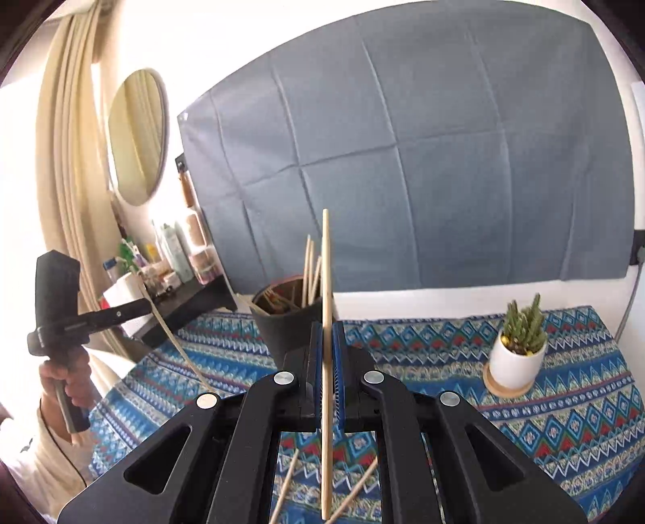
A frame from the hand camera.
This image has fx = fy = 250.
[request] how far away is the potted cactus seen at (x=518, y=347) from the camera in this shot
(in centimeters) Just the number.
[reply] 21.8
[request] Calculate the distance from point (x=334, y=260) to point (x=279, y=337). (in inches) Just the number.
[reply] 12.5
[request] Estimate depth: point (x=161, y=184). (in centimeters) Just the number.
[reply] 72.0
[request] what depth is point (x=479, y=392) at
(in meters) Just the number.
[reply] 0.253
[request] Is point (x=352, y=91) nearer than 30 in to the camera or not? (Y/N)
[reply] Y
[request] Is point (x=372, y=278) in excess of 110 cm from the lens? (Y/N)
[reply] N
